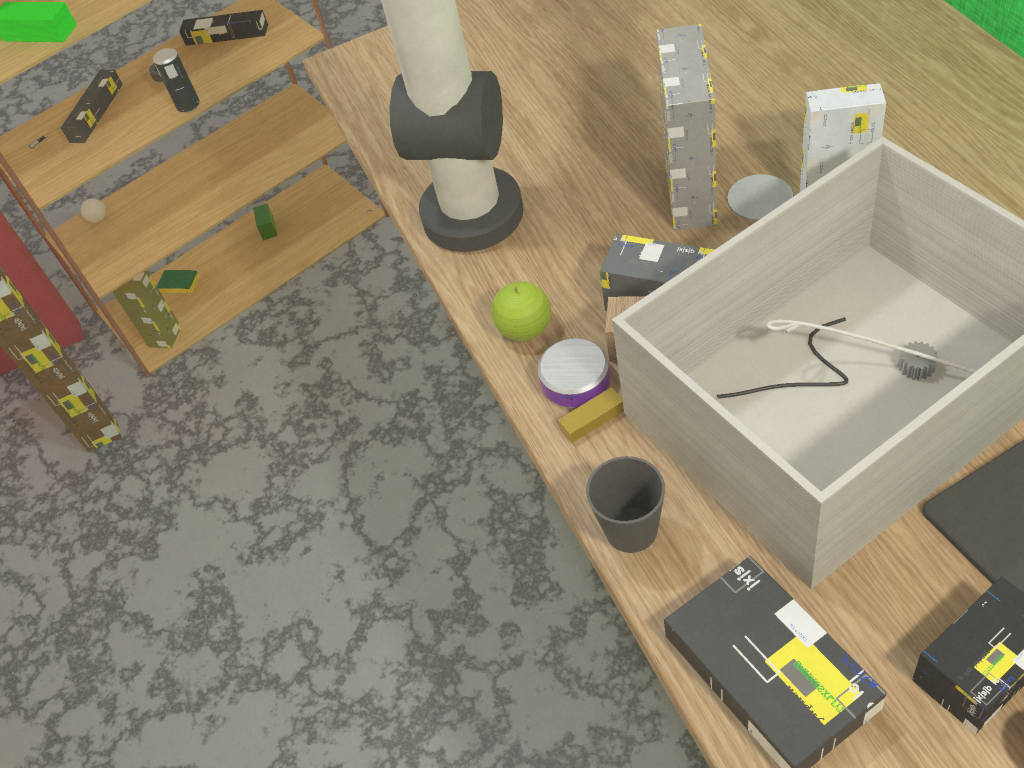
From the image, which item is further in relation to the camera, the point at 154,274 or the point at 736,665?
the point at 154,274

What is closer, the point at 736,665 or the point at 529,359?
the point at 736,665

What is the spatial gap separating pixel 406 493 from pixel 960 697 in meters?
1.528

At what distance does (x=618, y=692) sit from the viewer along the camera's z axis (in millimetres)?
2043

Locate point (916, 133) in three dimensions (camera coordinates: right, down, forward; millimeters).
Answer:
(551, -341, 1507)

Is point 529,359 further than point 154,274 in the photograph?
No

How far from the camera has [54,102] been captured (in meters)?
3.507

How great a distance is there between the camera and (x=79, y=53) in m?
3.658

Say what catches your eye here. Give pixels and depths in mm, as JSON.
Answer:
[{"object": "box", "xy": [839, 127], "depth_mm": 1340}]

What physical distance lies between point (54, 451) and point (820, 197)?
79.28 inches

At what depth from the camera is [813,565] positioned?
42.91 inches

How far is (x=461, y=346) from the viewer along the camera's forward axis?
2.616 m

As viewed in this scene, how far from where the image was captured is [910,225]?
51.35 inches

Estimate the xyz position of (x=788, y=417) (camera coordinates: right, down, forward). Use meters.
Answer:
(0.314, 0.038, 1.257)

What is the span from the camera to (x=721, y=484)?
1172 mm

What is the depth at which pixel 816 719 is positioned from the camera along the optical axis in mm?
1008

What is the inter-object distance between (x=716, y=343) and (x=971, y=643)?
0.453m

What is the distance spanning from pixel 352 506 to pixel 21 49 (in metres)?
1.124
